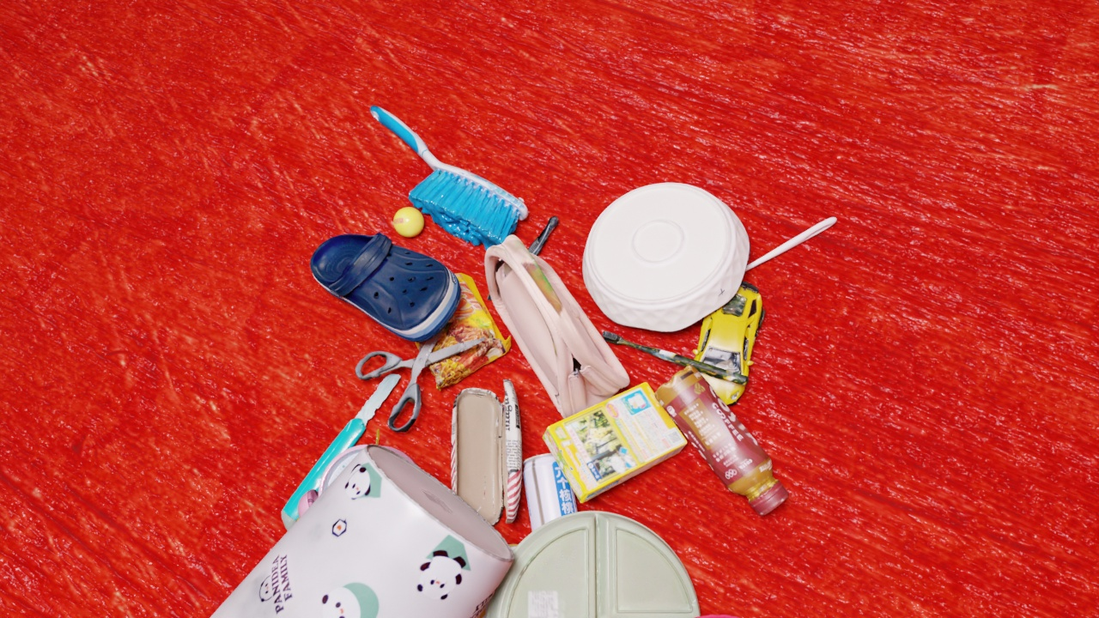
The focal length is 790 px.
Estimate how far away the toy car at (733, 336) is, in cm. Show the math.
Opposite edges: (748, 282), (720, 398)
Real size parallel to the image plane ≈ 14.0 cm
Size in the image = √((748 − 720)² + (398 − 282)²) = 119 px
Depth = focal length × real size ÷ size in the image = 790 × 14.0 ÷ 119 = 92.9 cm
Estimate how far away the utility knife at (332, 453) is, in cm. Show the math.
Opposite edges: (396, 374), (282, 522)
Real size parallel to the image plane ≈ 22.5 cm
Size in the image = √((396 − 282)² + (522 − 374)²) = 187 px
Depth = focal length × real size ÷ size in the image = 790 × 22.5 ÷ 187 = 95.1 cm
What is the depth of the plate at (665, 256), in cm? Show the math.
Opposite edges: (582, 256), (749, 256)
Real size parallel to the image plane ≈ 20.2 cm
Size in the image = 749 − 582 = 167 px
Depth = focal length × real size ÷ size in the image = 790 × 20.2 ÷ 167 = 95.6 cm
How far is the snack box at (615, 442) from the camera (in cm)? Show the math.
Opposite edges: (560, 467), (667, 412)
Real size parallel to the image plane ≈ 13.4 cm
Size in the image = √((667 − 560)² + (467 − 412)²) = 120 px
Depth = focal length × real size ÷ size in the image = 790 × 13.4 ÷ 120 = 88.2 cm
